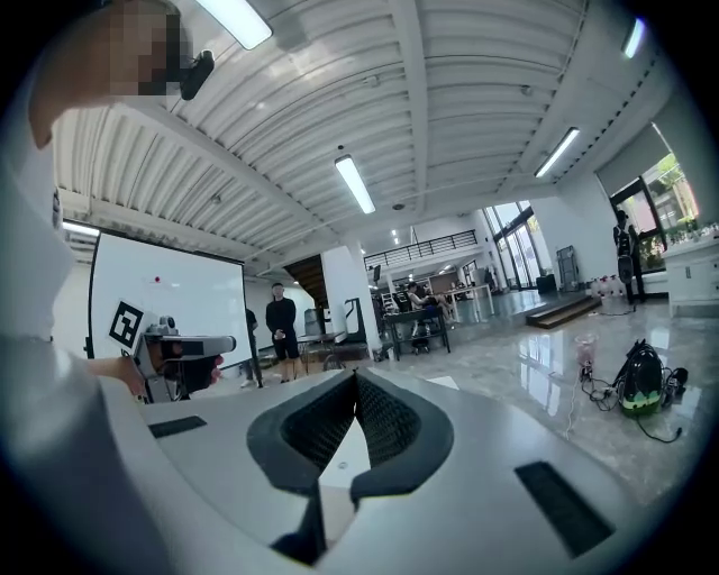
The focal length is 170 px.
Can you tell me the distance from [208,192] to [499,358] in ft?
15.299

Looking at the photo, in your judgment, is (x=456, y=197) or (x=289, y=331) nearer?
(x=289, y=331)

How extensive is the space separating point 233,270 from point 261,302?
3836mm

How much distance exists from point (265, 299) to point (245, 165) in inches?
162.58

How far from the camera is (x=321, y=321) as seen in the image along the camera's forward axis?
5.018 m

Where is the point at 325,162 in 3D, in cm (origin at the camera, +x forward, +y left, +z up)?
(181.1, 38.0, 152.9)

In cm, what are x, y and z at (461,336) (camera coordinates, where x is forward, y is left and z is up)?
(306.6, -215.2, -104.1)

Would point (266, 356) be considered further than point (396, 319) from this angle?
Yes

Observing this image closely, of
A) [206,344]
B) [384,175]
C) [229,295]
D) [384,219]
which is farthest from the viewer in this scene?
[384,219]

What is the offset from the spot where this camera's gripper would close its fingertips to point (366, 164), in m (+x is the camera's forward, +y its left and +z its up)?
(1.858, -0.151, 1.660)

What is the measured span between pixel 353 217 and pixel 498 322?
3.730m

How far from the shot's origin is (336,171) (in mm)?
2002

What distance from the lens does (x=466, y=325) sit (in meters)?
3.200

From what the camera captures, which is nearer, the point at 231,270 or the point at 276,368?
the point at 231,270

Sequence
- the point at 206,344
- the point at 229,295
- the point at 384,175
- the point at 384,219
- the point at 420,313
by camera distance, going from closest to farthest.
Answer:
the point at 206,344 < the point at 229,295 < the point at 384,175 < the point at 420,313 < the point at 384,219

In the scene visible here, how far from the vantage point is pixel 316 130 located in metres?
1.351

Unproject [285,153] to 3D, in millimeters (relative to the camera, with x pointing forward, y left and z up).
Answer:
(1539, 786, 1488)

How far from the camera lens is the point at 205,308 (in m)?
1.032

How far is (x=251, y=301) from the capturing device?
14.680 ft

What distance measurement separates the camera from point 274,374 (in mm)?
3278

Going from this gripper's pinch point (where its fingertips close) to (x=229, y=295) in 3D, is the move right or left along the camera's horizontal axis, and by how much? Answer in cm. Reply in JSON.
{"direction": "left", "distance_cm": 110.0}

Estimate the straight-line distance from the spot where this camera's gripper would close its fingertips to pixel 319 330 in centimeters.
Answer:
520.5

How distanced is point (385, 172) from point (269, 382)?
13.660 feet

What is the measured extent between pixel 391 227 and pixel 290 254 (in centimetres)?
265.8

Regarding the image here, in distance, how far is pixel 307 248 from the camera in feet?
13.507

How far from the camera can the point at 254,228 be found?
113.66 inches

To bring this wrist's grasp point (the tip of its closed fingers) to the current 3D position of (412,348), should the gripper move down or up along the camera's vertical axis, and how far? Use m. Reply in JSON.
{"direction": "down", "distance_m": 1.244}
